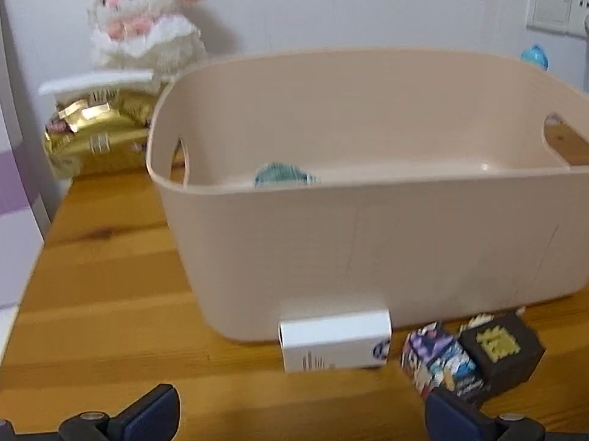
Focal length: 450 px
1. Measuring sideways from the colourful cube near (439, 364), which edge of the frame, right or left, could a ruler reach in the shortest distance?
right
2. When the plush lamb is dragged toward the photo's centre, which side of it leads, right or left?
right
3. If the hand sits mid-frame, which side of it, left or right, has less room to spare because of the black box near (503, 352)?
right
4. If the beige bin near (400, 252) had to be moved to sit on the centre marker, should it go left or right?
left
5. Would the plush lamb lead if the colourful cube near (439, 364) and the plush lamb got reeled in toward the camera together?
no
6. With view-space z negative in front of the camera, would the plush lamb or the colourful cube near (439, 364) have a z of smaller magnitude? Answer the colourful cube near (439, 364) or the plush lamb.
the colourful cube
